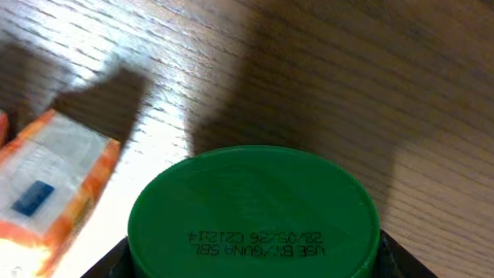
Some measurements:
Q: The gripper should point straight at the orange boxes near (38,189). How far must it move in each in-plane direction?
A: Left: 0.052m; up: 0.026m.
